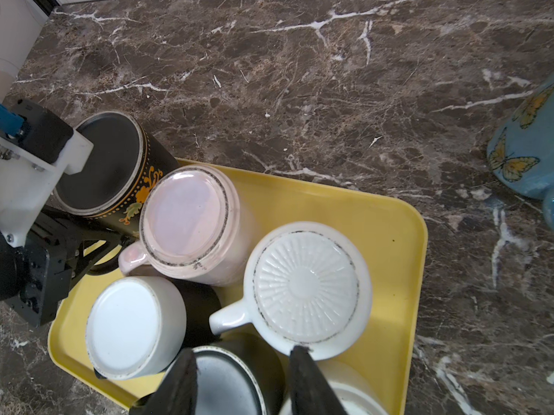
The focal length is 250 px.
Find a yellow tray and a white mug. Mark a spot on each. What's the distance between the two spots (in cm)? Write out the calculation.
Yellow tray: pixel (382, 224), depth ≈ 25.7 cm
White mug: pixel (305, 304), depth ≈ 17.6 cm
Gap across the image ≈ 11.1 cm
Depth gap = 25.7 - 17.6 = 8.1 cm
Straight-line distance = √(gap across the image² + depth gap²) = √(11.1² + 8.1²) = 13.7 cm
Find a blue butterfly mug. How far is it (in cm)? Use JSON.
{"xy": [533, 158], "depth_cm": 20.4}
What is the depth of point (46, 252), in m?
0.178
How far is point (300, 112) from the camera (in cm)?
32.6
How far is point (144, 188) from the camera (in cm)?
22.3
